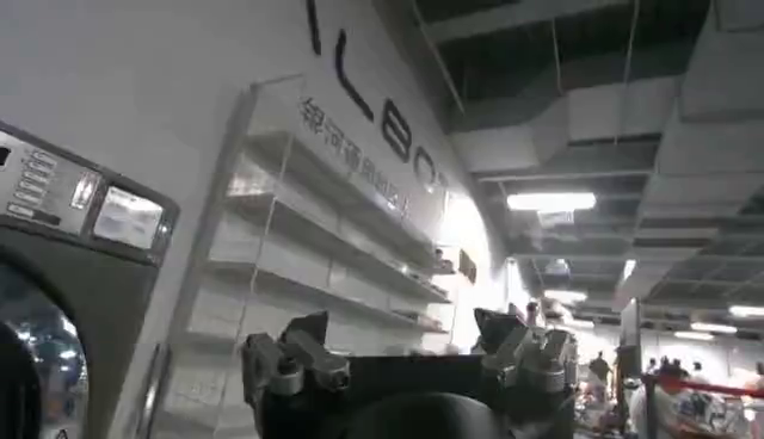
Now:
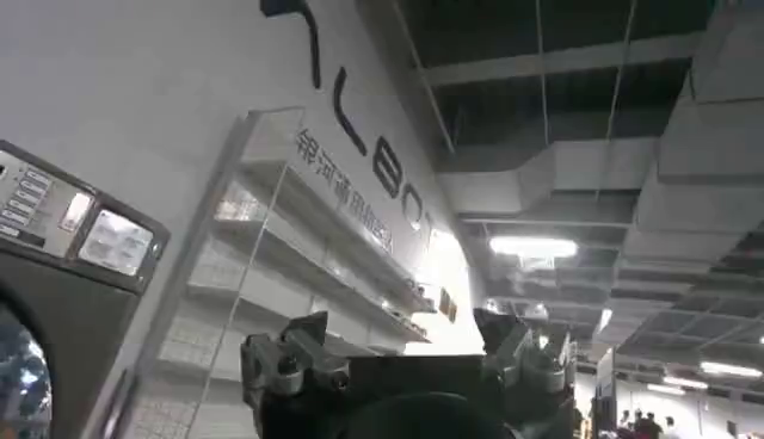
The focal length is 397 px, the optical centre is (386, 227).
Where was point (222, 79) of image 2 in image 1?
[220, 52]
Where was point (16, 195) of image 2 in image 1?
[25, 176]
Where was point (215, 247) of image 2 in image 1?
[230, 221]
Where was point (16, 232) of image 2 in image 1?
[30, 212]
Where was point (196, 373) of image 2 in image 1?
[223, 344]
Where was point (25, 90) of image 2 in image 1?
[28, 79]
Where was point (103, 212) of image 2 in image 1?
[111, 190]
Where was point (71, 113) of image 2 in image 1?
[75, 100]
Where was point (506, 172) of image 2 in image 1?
[519, 126]
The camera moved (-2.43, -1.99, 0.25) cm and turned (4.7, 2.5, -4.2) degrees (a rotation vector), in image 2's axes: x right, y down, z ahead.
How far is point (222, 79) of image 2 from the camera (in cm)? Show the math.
Same point in image 1: (220, 52)
Lens distortion: small
With the camera's turn undone = (220, 52) rotated by (-4.7, -2.5, 4.2) degrees = (217, 75)
Shift in x = 217 - 222 = -5 px, too small to triangulate
Depth ~ 194.2 cm
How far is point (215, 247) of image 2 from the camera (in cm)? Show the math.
Same point in image 1: (230, 221)
Lens distortion: small
With the camera's turn undone = (230, 221) rotated by (-4.7, -2.5, 4.2) degrees = (209, 241)
Shift in x = 209 - 215 = -6 px, too small to triangulate
Depth ~ 186.0 cm
